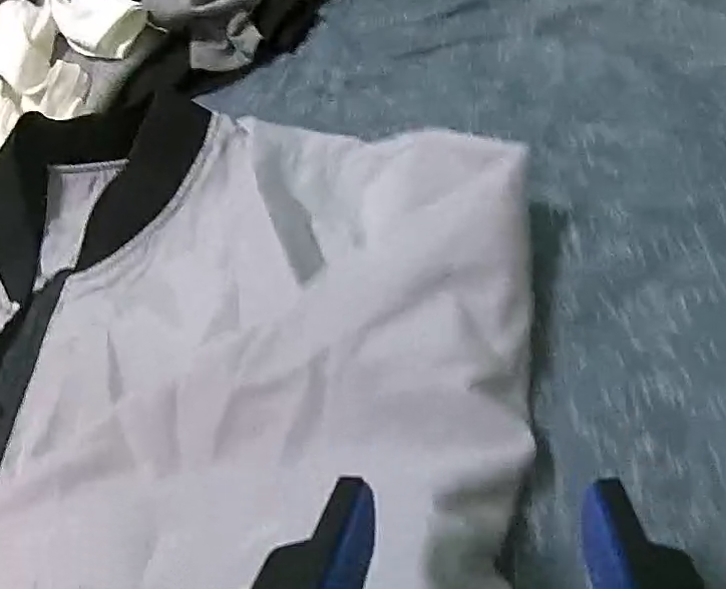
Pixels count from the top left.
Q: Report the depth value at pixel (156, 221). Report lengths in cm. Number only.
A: 32.7
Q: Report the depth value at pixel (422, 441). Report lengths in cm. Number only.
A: 19.1
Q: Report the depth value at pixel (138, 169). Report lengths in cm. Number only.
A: 33.2
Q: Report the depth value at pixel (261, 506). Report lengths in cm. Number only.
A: 19.8
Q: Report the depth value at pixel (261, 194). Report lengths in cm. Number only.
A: 30.5
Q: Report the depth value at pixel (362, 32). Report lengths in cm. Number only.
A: 43.2
